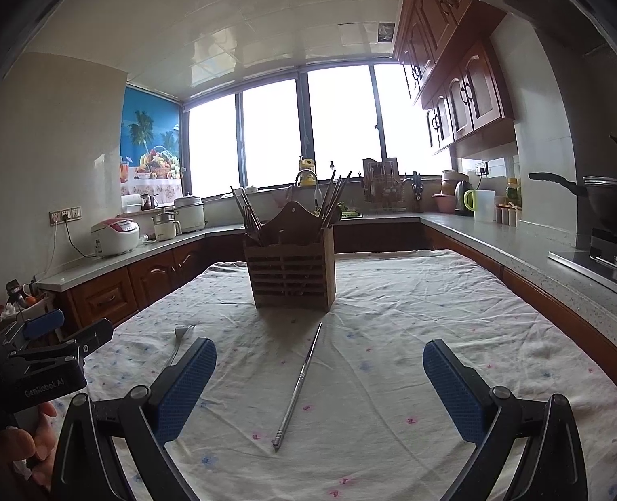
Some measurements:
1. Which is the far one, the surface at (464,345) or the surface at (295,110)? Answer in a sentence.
Of the surface at (464,345) and the surface at (295,110), the one sitting further away is the surface at (295,110).
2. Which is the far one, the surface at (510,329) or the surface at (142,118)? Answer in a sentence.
Of the surface at (510,329) and the surface at (142,118), the one sitting further away is the surface at (142,118).
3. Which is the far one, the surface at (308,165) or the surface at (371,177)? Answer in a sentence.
Of the surface at (308,165) and the surface at (371,177), the one sitting further away is the surface at (308,165).
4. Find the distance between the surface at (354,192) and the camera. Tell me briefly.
The surface at (354,192) appears at a camera distance of 1.90m.
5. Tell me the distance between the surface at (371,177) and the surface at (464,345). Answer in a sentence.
The estimated distance from the surface at (464,345) to the surface at (371,177) is 1.63m.
